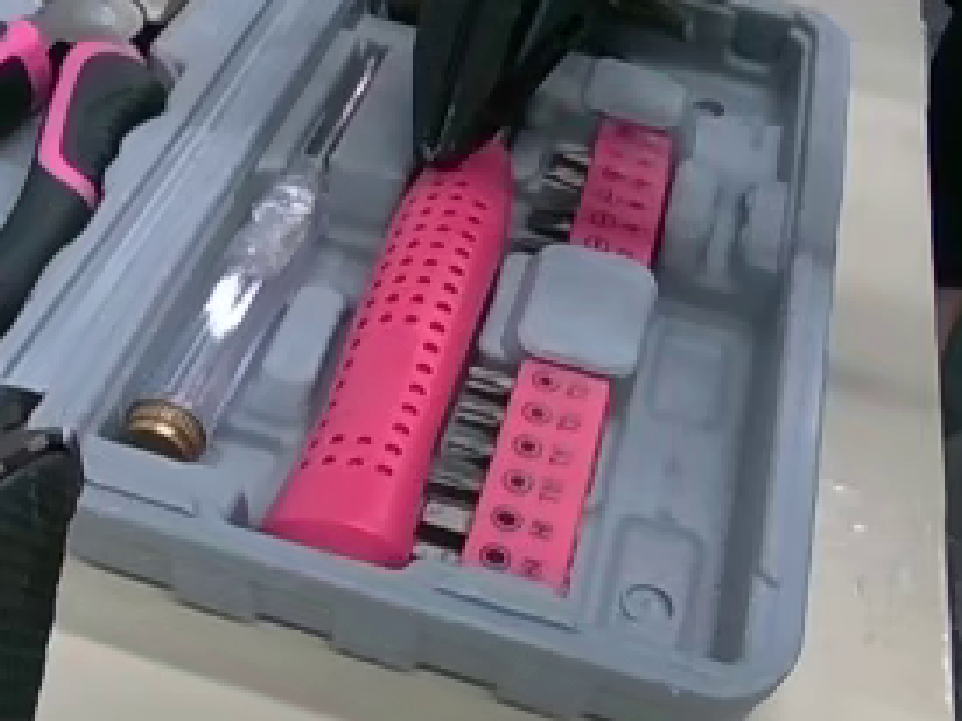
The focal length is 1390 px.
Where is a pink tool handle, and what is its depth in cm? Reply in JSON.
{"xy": [351, 498], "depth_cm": 21.0}
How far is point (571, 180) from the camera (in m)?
0.283
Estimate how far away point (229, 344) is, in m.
0.240
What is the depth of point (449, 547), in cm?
21.8
